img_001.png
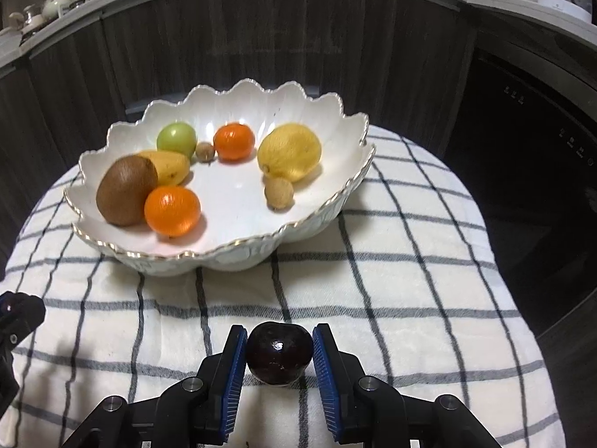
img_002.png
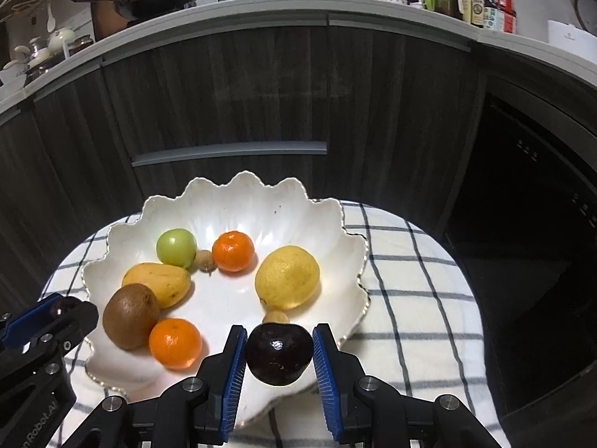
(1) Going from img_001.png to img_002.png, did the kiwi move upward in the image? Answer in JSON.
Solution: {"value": "no"}
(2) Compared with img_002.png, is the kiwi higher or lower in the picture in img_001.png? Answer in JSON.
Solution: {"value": "higher"}
